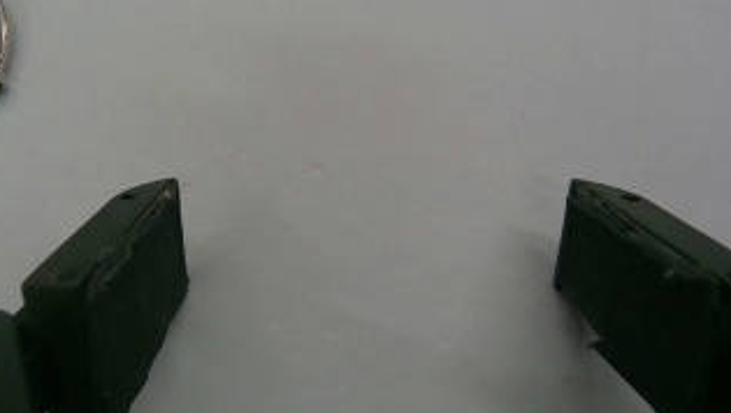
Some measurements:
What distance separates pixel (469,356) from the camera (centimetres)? 10.2 centimetres
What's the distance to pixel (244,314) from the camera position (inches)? 4.0 inches
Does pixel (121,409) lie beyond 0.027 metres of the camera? Yes
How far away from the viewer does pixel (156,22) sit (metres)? 0.132 metres
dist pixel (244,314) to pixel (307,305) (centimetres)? 1.3 centimetres
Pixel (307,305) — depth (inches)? 4.1 inches
